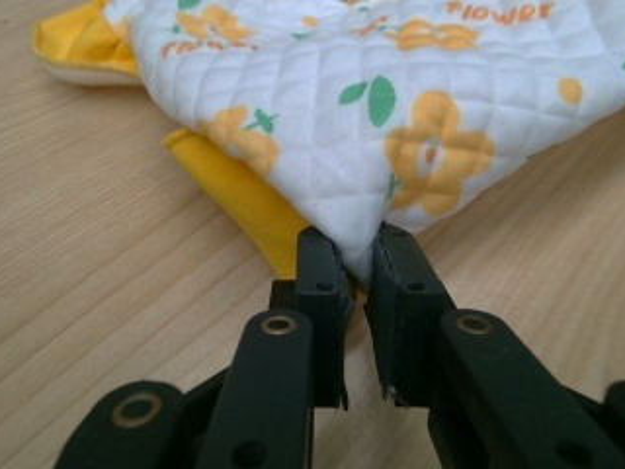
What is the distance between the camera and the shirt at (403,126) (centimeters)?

It's 9.4 centimeters away.

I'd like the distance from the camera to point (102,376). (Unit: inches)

Close to 4.6 inches.

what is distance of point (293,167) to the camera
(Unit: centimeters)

Point (293,167) sits about 9.7 centimeters away.

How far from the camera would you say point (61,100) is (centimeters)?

Around 17.2 centimeters.

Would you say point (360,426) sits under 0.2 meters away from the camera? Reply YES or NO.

YES

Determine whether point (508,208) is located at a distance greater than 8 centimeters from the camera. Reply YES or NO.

YES

